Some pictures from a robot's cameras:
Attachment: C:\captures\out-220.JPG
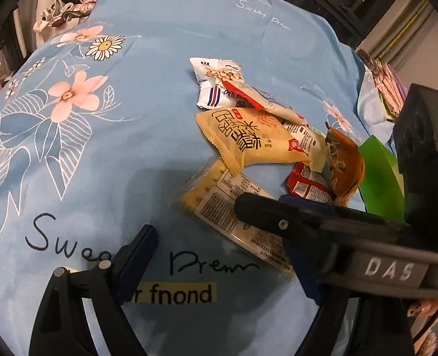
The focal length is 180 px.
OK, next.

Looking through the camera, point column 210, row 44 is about 0.292m away.
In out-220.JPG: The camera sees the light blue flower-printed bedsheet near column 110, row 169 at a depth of 0.118m.
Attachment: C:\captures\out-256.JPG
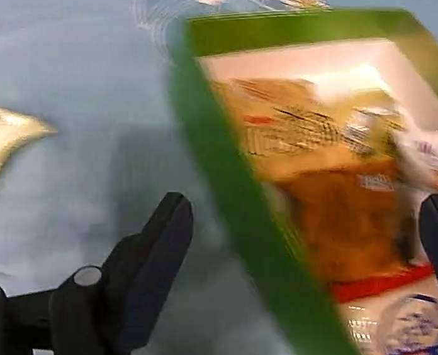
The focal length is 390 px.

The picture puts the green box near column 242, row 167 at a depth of 0.173m.
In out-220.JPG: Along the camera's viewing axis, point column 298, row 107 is 0.286m out.
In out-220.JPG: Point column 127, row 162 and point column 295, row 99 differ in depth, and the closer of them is point column 127, row 162.
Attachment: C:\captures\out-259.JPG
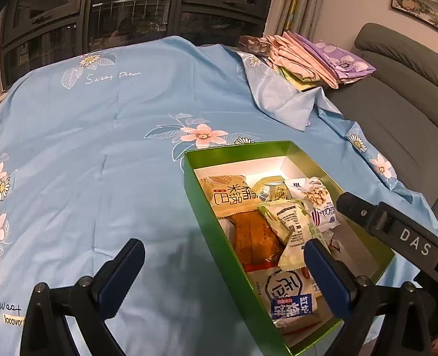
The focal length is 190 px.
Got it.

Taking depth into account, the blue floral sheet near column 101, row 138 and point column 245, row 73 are 0.486m apart.
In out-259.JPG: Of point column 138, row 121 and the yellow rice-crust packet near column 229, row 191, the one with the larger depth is point column 138, row 121.
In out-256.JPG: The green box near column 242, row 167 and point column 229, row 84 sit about 0.086m from each other.
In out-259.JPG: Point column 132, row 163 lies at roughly 0.334m from the camera.
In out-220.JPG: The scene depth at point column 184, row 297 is 0.093m.
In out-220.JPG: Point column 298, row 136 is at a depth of 0.195m.
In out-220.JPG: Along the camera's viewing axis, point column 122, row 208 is 0.110m out.
